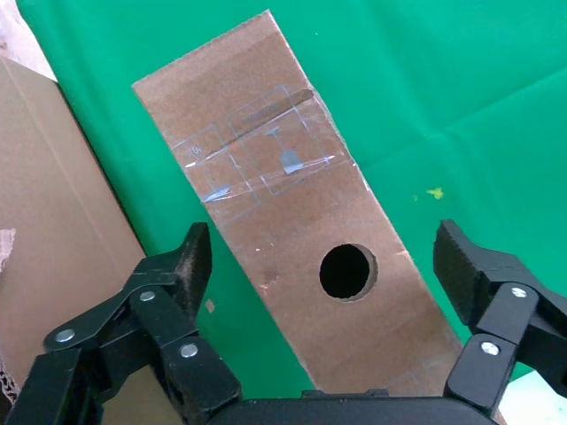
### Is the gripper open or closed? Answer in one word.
Open

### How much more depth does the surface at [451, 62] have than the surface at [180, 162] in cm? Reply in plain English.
Roughly 25.2 cm farther from the camera.

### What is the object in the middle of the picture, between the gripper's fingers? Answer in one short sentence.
It is a brown piece of cardboard with a round hole and clear tape on it.

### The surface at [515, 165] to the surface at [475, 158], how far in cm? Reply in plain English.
Roughly 4.3 cm.

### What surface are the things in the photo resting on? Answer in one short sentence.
They are resting on a bright green surface that looks like a cloth or sheet.

